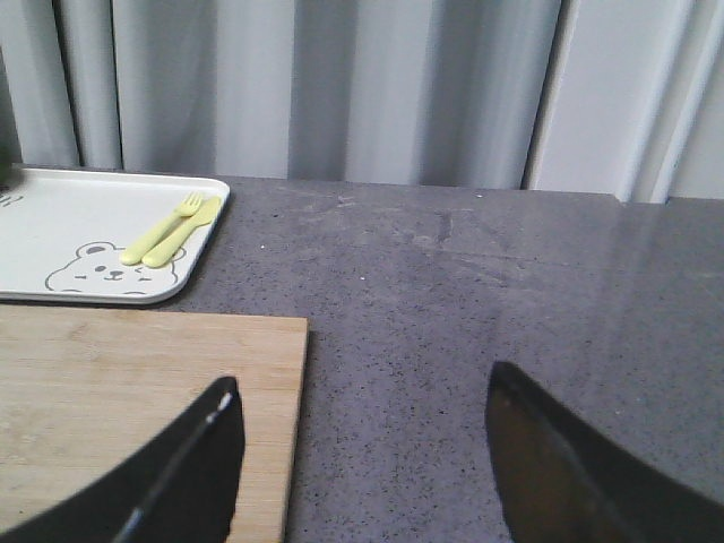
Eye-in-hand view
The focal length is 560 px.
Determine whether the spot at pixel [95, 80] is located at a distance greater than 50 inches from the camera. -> Nope.
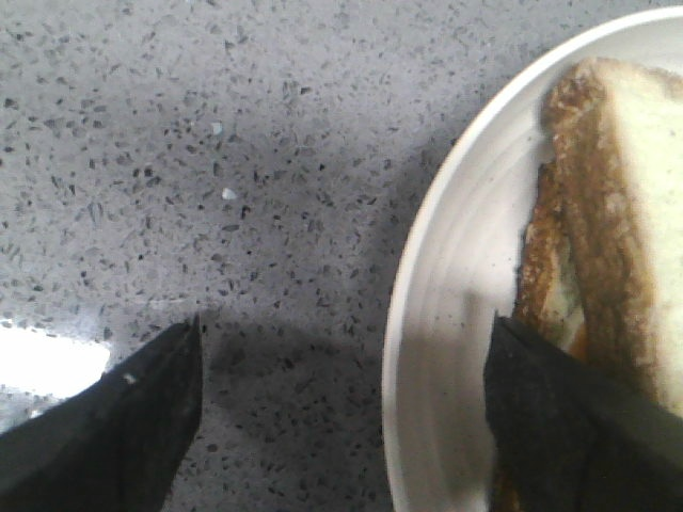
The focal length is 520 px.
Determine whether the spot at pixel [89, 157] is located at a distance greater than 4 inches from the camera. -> Yep.
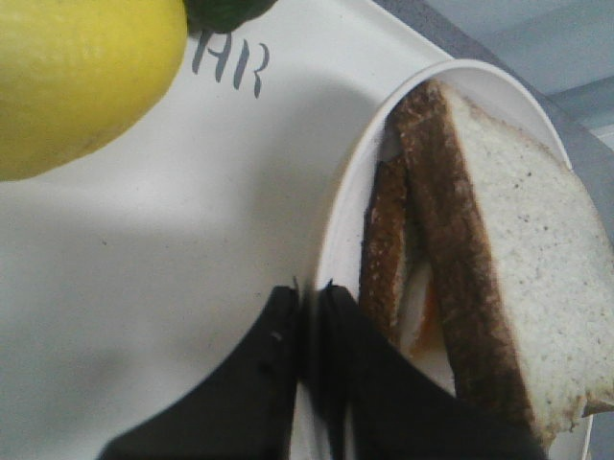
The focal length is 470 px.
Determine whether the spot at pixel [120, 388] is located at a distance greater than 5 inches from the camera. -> Yep.
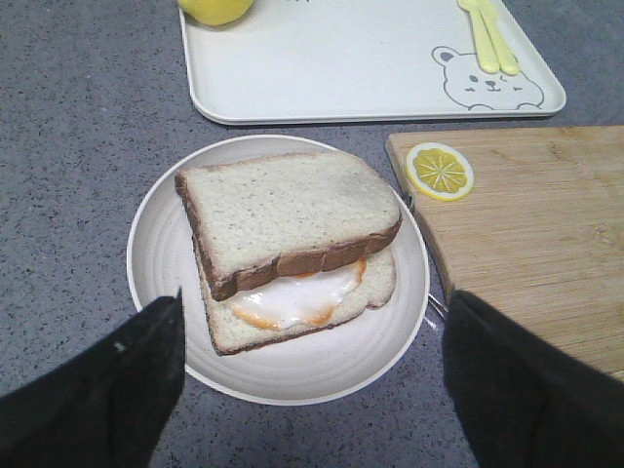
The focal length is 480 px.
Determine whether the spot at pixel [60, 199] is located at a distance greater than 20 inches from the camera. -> Nope.
